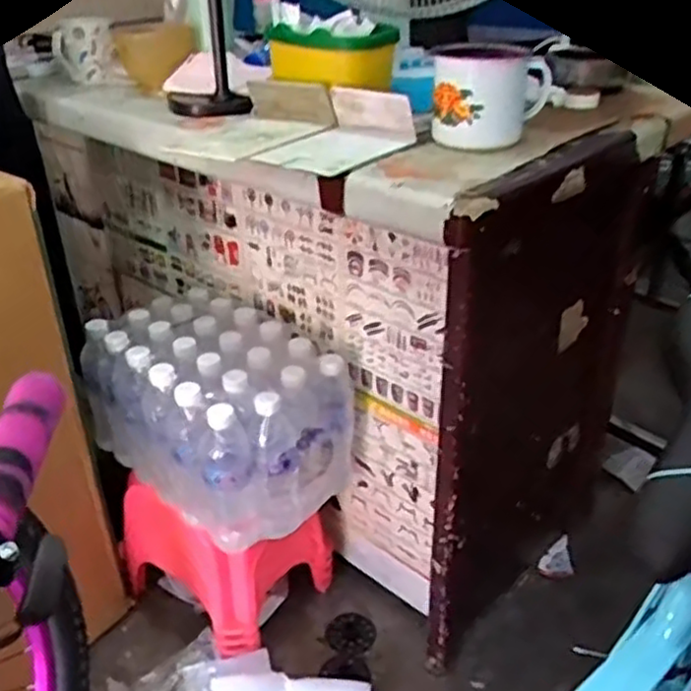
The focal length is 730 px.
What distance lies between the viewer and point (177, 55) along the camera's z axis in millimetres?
1051

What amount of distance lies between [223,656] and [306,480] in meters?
0.281

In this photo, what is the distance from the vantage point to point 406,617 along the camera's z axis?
3.877 feet

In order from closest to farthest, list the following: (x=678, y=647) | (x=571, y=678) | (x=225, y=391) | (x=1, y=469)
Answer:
(x=1, y=469), (x=678, y=647), (x=225, y=391), (x=571, y=678)

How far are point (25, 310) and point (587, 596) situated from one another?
1.008 meters

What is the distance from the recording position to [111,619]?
113.6cm

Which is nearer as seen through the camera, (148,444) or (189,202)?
(148,444)

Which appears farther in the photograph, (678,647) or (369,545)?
(369,545)

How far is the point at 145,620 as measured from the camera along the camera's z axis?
3.762 feet

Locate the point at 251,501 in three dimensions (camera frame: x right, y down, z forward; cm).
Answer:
(-12.1, 20.1, 94.7)

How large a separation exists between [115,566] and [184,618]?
0.140 m

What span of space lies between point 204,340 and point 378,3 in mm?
519

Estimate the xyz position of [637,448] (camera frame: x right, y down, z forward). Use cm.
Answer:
(56.2, 19.8, 141.3)

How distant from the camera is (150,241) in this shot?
4.244 ft

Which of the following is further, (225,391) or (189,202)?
(189,202)

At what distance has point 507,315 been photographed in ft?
3.408

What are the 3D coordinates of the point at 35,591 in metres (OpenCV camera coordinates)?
(-0.142, 0.112, 0.336)

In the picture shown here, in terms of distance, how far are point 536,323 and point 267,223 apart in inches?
15.90

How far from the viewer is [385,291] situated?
0.930m

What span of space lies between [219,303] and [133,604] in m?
0.493

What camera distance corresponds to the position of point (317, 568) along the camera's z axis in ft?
3.915

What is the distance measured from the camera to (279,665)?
1.115 meters

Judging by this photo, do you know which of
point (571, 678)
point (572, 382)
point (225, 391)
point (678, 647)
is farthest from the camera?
point (572, 382)
